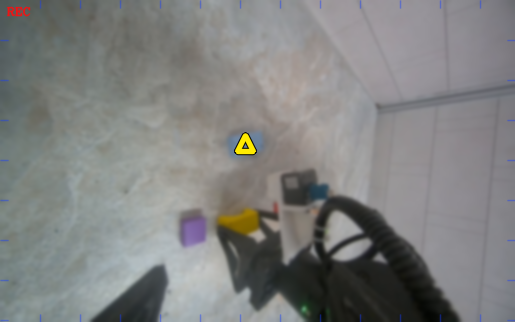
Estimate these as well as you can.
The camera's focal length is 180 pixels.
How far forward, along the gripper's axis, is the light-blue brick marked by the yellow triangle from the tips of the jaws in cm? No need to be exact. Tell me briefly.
Approx. 20 centimetres.
